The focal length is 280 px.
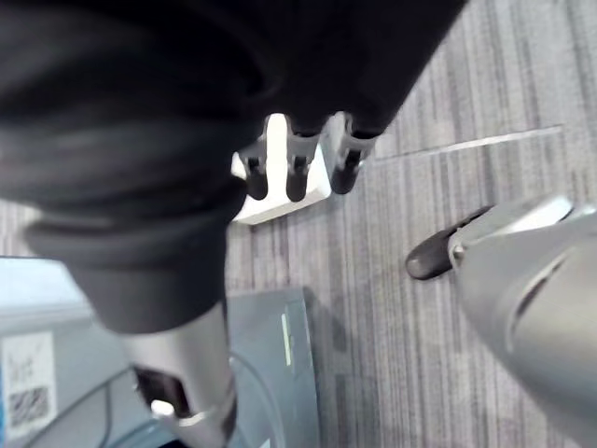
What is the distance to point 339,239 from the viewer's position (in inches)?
24.59

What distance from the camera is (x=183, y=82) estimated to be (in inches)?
1.83

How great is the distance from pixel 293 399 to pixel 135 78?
57.7 centimetres

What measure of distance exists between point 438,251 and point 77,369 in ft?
1.746

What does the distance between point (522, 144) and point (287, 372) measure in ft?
1.906

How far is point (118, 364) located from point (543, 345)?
0.314 m

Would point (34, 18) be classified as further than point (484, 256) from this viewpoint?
No

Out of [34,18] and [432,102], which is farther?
[432,102]

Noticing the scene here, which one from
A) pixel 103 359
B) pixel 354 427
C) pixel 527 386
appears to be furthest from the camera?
pixel 354 427

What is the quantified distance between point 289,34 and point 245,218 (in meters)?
0.628

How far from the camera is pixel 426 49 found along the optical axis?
0.215 ft

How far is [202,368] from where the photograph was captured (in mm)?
67

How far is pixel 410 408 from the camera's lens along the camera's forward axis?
0.547 meters

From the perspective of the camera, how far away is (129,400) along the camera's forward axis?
25.4 cm

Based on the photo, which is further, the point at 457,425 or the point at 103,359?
the point at 457,425

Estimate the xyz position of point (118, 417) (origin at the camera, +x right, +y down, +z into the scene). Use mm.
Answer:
(-149, 159, 243)

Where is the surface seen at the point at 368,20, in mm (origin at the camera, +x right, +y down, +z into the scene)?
(15, -41, 54)

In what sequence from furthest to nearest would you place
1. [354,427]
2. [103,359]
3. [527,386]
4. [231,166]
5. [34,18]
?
[354,427], [103,359], [527,386], [231,166], [34,18]

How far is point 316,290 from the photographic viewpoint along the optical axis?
0.641 metres

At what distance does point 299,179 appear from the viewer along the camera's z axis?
177 millimetres

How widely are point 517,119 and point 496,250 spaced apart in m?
0.407

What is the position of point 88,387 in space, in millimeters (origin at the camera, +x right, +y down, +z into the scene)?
(-161, 122, 224)

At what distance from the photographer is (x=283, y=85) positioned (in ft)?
0.217
